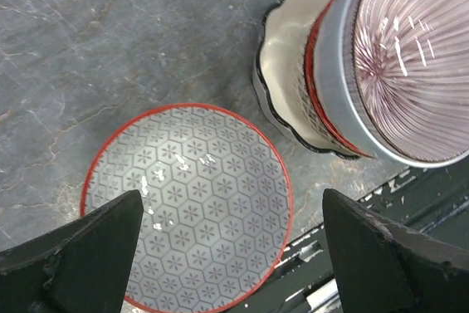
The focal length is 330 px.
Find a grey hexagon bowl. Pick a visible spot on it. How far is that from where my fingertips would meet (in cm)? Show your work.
Where the fingertips would meet: pixel (230, 197), depth: about 14.9 cm
Grey hexagon bowl: pixel (209, 176), depth: about 22.2 cm
Ahead = object depth - fingertip depth = 22.2 - 14.9 = 7.3 cm
Right of the fingertips: about -1.6 cm
Down from the fingertips: about -0.5 cm
Distance = sqrt(ahead^2 + right^2 + down^2) = sqrt(7.3^2 + (-1.6)^2 + (-0.5)^2) = 7.5 cm
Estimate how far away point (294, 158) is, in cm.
27.6
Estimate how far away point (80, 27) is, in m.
0.23
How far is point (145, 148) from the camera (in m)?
0.20
